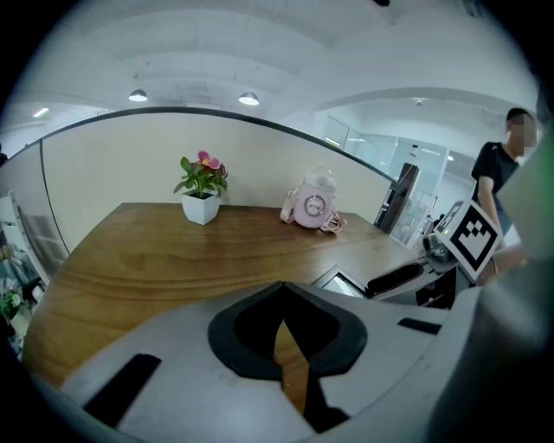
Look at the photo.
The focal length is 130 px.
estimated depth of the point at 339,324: 0.045 meters
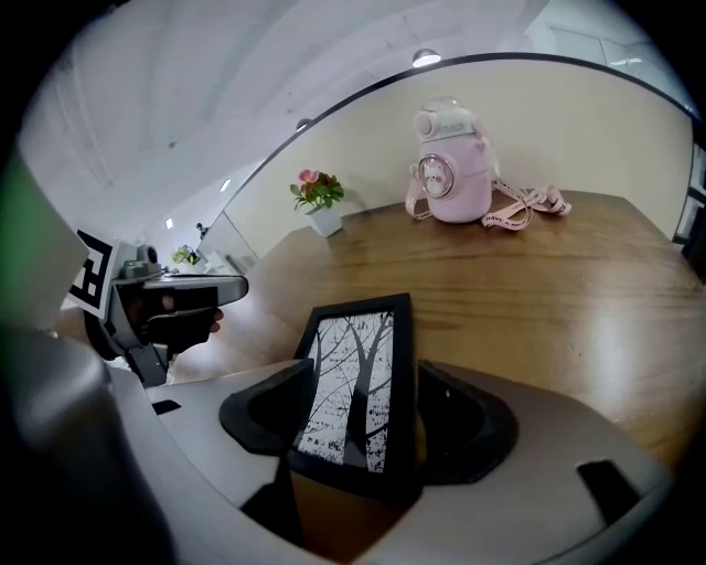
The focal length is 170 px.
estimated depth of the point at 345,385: 0.118 meters
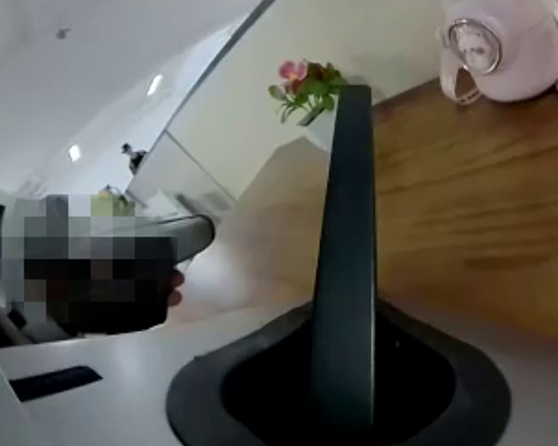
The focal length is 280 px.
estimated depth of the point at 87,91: 3.834 meters
